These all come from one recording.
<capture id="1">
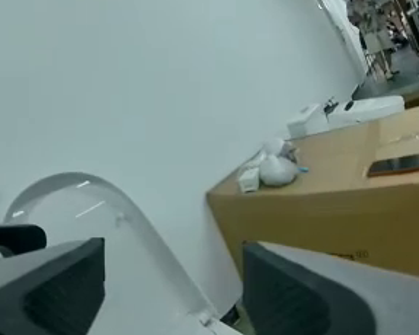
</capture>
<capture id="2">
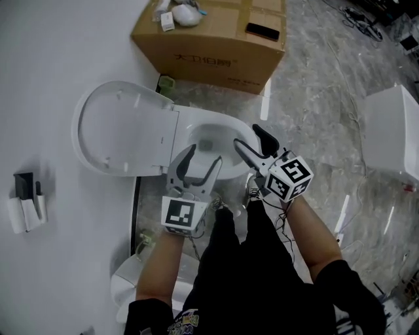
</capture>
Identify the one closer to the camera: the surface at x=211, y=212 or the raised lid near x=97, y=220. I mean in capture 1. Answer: the raised lid near x=97, y=220
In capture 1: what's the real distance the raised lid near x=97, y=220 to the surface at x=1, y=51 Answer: 67.5 cm
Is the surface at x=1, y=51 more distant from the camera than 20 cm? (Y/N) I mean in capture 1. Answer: Y
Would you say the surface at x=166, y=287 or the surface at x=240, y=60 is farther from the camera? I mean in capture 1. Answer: the surface at x=240, y=60
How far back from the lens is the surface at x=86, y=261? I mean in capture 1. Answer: 7.4 cm
